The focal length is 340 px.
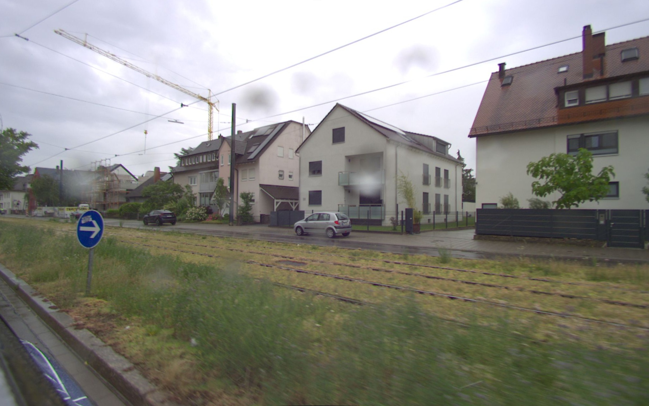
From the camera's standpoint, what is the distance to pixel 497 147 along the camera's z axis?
21.9 meters

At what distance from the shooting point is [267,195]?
3665 cm

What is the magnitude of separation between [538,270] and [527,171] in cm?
1460

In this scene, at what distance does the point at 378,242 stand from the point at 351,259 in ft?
23.5

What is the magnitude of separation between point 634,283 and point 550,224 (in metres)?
9.71

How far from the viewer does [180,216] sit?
42802 millimetres

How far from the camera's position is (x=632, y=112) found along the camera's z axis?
682 inches

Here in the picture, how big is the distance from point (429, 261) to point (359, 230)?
46.3 feet

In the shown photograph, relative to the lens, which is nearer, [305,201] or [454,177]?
[305,201]

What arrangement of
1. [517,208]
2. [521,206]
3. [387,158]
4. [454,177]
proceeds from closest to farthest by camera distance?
[517,208]
[521,206]
[387,158]
[454,177]

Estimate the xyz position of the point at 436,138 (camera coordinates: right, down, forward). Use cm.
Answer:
(1251, -654, 3609)

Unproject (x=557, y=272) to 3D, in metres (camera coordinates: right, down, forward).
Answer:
(5.90, 1.70, 8.38)

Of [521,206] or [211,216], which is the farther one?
[211,216]

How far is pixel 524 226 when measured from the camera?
16.8 meters

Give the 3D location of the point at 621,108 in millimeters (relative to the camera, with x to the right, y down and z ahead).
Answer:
(15958, -4808, 17834)

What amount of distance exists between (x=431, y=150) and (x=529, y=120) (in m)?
15.6

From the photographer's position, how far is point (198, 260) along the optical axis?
11.0m

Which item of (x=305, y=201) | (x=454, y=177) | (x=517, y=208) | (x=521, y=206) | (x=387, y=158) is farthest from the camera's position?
(x=454, y=177)

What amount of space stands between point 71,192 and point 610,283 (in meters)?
85.7

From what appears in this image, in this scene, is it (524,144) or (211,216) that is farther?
(211,216)

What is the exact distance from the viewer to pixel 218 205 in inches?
1621

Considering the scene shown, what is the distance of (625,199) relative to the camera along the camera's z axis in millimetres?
17782

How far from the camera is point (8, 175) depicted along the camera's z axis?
57.3 ft
